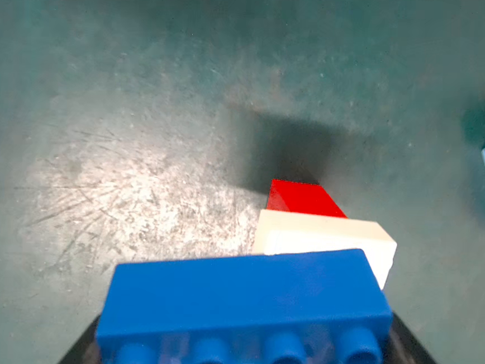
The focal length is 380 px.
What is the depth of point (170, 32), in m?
0.19
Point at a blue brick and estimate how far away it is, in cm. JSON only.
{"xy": [225, 339], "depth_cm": 7.8}
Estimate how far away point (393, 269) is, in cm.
24.6
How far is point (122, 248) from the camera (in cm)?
21.4
